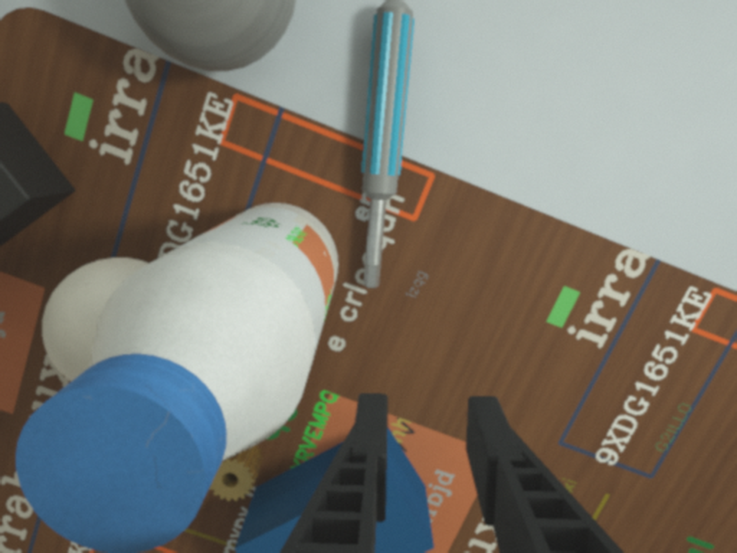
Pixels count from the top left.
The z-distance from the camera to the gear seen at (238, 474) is 9.3 inches.
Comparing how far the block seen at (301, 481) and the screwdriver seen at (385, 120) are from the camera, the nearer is the screwdriver.
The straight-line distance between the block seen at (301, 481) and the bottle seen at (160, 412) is 6.7 inches.
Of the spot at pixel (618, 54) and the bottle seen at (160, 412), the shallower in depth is the bottle seen at (160, 412).
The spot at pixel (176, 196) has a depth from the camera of 8.9 inches.
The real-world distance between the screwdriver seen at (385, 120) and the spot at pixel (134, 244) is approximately 4.6 inches.
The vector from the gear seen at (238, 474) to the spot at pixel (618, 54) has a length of 9.1 inches.
